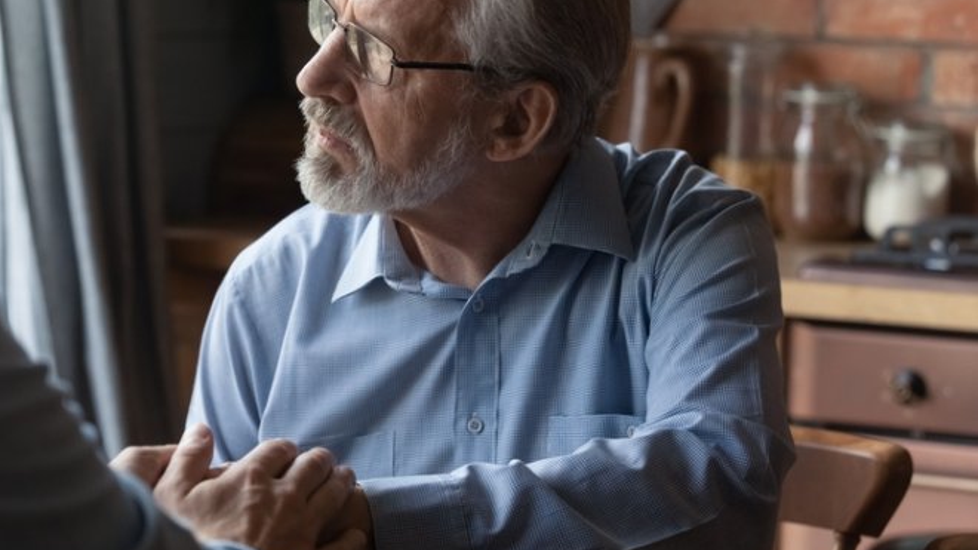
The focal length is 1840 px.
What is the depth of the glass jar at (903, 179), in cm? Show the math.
Endpoints: (877, 124), (877, 239)
Real size ≈ 20.2 cm
Size in the image = 239 - 124 = 115 px
Distance = focal length · real size / size in the image = 1840 · 20.2 / 115 = 323.2 cm
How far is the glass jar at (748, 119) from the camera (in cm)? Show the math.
Endpoints: (772, 47), (769, 214)
Real size ≈ 31.2 cm
Size in the image = √((772 - 769)² + (214 - 47)²) = 167 px
Distance = focal length · real size / size in the image = 1840 · 31.2 / 167 = 343.8 cm
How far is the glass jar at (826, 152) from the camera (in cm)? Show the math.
Endpoints: (826, 86), (818, 241)
Real size ≈ 27.9 cm
Size in the image = √((826 - 818)² + (241 - 86)²) = 155 px
Distance = focal length · real size / size in the image = 1840 · 27.9 / 155 = 331.2 cm
